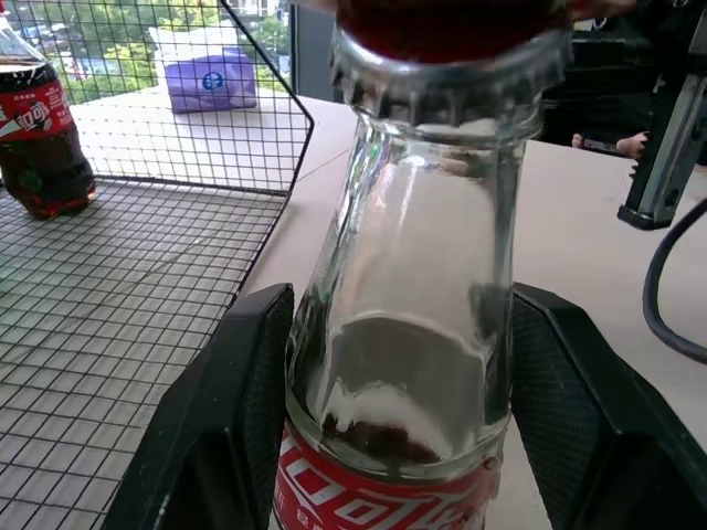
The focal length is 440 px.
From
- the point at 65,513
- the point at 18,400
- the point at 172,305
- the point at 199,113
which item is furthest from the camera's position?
the point at 199,113

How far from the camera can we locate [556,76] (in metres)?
0.065

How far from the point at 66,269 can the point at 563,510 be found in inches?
12.49

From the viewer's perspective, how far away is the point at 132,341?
0.775 ft

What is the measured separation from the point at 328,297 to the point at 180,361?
17.6 cm

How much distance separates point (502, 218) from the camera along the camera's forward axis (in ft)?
0.239

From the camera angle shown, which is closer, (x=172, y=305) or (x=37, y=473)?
(x=37, y=473)

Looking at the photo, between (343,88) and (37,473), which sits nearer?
(343,88)

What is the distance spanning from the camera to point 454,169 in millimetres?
69

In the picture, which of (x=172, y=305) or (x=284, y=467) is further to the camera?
(x=172, y=305)

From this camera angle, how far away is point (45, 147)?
0.309 meters

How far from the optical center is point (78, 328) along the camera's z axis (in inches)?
9.59

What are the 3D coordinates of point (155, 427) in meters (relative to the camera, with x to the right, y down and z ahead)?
(-0.028, 0.023, 0.061)

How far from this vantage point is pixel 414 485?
0.076 meters

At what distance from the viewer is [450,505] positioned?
0.264ft

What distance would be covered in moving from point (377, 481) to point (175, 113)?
593 mm

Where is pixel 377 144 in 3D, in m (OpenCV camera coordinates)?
(0.004, -0.020, 0.071)

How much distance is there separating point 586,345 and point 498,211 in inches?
1.00

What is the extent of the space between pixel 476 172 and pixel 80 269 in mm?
300

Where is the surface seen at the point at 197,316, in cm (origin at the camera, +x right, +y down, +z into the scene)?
(-9.2, 2.8, 25.5)

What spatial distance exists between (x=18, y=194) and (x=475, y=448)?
14.97 inches

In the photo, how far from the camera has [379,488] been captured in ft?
0.250

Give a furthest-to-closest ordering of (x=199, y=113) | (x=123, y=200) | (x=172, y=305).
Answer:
(x=199, y=113), (x=123, y=200), (x=172, y=305)
